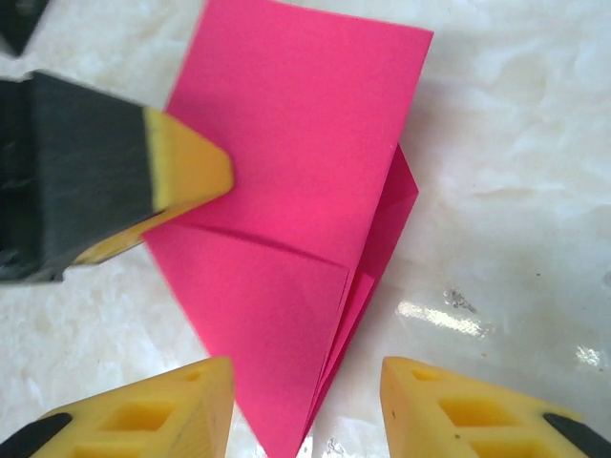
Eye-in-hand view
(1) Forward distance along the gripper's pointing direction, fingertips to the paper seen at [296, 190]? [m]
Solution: 0.064
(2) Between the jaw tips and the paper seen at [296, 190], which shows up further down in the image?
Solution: the jaw tips
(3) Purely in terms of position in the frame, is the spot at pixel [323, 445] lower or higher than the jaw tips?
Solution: lower
